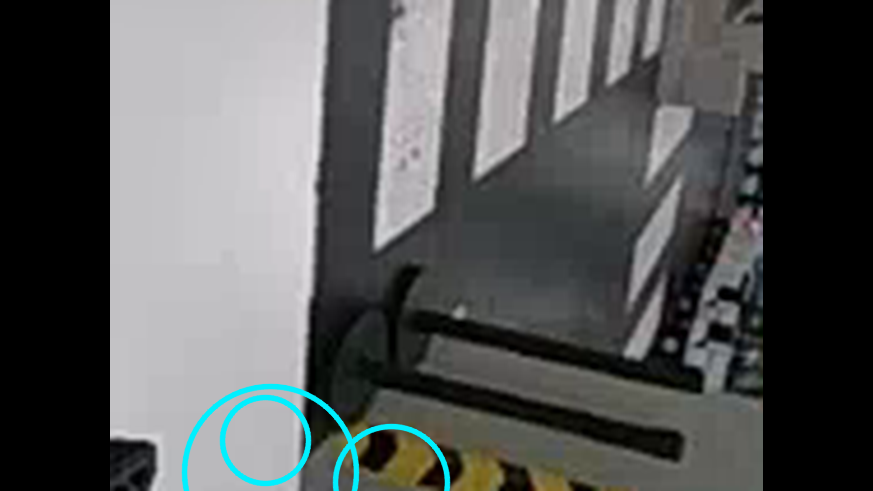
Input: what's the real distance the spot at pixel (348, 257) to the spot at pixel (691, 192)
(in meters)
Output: 7.55 meters
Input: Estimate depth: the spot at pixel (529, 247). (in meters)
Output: 4.26 meters
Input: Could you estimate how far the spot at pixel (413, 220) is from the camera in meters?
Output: 2.98 meters
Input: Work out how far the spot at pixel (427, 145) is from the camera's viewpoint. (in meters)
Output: 2.95 meters
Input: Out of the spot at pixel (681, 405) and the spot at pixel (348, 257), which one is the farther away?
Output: the spot at pixel (681, 405)
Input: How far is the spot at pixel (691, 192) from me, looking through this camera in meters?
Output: 9.63 meters
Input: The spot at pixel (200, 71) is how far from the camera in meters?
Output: 0.53 meters
